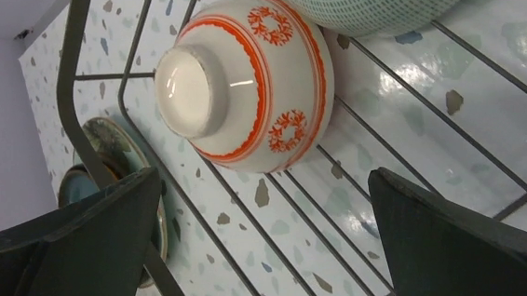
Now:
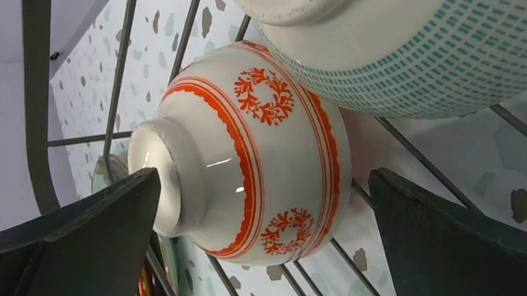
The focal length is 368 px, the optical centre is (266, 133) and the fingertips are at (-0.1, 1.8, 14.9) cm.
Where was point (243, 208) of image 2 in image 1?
[256, 109]
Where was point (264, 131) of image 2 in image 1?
[272, 50]
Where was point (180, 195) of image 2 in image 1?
[208, 98]
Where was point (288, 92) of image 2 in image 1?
[288, 24]
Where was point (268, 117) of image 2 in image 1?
[275, 40]
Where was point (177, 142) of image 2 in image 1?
[206, 57]
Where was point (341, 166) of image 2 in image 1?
[327, 81]
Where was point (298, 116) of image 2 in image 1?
[296, 40]
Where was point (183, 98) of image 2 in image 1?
[206, 29]
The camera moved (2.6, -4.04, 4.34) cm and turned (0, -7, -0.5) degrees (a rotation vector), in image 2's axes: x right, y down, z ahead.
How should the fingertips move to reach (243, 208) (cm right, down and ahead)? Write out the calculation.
In image 1: (256, 109)
Lens distortion: small
With the camera's turn undone = (256, 109) rotated by (0, 7, 0.5) degrees = (301, 109)
Parallax in y = 109 - 208 = -99 px
Pixels from centre = 109 - 133 = -24 px
Depth = (focal length × move down - pixels from centre × move ahead) / parallax = (368 × (-4.04) - (-24) × 4.34) / (-99) = (-1486.72 - (-104.16)) / (-99) = -1382.56 / (-99) = 14.0 cm
Right of the camera = (x - centre x) × depth / focal length = (243 - 266) × 14.0 / 368 = -0.9 cm
Down from the camera = (y - centre y) × depth / focal length = (208 - 133) × 14.0 / 368 = 2.9 cm
From the fingertips = (right, down, depth) - fingertips = (-0.9, 2.9, 14.0) - (-0.1, 1.8, 14.9) = (-0.8, 1.1, -0.9) cm
Between the fingers? yes
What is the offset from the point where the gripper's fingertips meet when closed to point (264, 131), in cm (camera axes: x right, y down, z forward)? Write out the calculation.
In image 1: (272, 50)
Lens distortion: small
With the camera's turn undone = (272, 50) rotated by (0, 7, 0.5) degrees = (318, 49)
Parallax in y = 49 - 131 = -82 px
Pixels from centre = 49 - 133 = -84 px
Depth = (focal length × move down - pixels from centre × move ahead) / parallax = (368 × (-4.04) - (-84) × 4.34) / (-82) = (-1486.72 - (-364.56)) / (-82) = -1122.16 / (-82) = 13.7 cm
Right of the camera = (x - centre x) × depth / focal length = (264 - 266) × 13.7 / 368 = -0.1 cm
Down from the camera = (y - centre y) × depth / focal length = (131 - 133) × 13.7 / 368 = -0.1 cm
From the fingertips = (right, down, depth) - fingertips = (-0.1, -0.1, 13.7) - (-0.1, 1.8, 14.9) = (0.0, -1.9, -1.2) cm
Between the fingers? no
